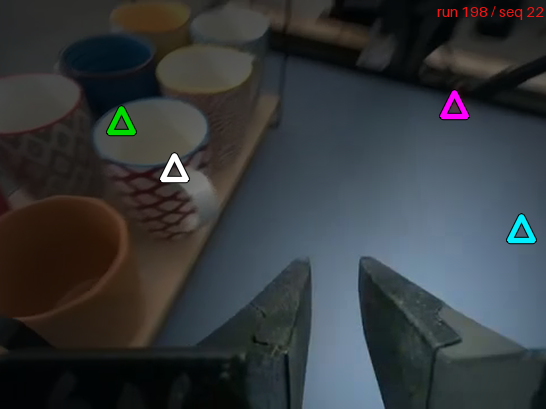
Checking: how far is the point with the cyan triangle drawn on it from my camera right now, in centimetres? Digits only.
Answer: 42.8
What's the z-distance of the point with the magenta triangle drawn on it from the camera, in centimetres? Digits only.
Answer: 60.5
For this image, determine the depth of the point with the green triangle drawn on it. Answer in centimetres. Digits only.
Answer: 29.1
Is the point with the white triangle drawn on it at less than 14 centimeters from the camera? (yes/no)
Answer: No.
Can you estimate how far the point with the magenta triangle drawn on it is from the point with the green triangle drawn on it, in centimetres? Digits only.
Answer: 53.9
